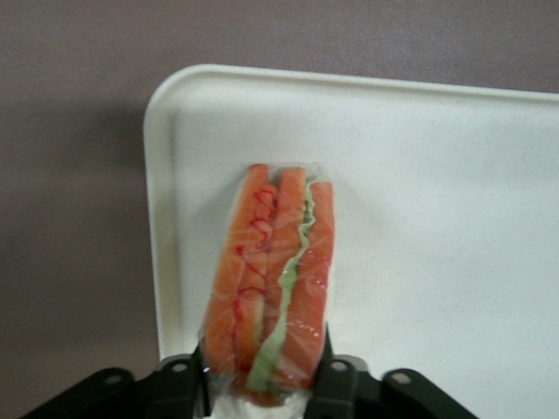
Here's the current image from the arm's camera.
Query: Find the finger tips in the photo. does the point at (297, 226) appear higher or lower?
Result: higher
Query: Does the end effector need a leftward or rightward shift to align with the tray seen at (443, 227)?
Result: right
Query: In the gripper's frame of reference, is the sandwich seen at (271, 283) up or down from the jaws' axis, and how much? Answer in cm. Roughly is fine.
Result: up by 4
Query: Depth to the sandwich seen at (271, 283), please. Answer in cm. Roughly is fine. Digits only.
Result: 13
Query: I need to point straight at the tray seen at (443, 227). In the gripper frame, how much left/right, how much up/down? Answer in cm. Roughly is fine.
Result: right by 10 / up by 4
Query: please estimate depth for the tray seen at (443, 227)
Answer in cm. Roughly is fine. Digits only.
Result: 22
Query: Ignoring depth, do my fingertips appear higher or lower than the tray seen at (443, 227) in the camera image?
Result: lower
